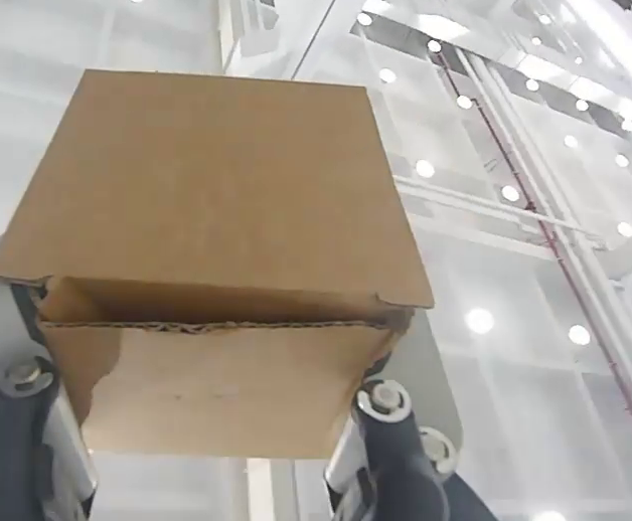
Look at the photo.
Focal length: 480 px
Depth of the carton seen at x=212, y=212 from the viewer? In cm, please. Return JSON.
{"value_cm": 10}
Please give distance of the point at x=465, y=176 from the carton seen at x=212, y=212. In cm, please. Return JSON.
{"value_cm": 808}
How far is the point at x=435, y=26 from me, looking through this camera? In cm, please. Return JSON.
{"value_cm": 807}
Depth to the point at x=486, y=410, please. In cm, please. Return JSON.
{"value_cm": 600}
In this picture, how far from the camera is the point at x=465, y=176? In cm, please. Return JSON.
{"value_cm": 777}
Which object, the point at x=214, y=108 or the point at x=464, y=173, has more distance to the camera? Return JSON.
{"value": "point at x=464, y=173"}
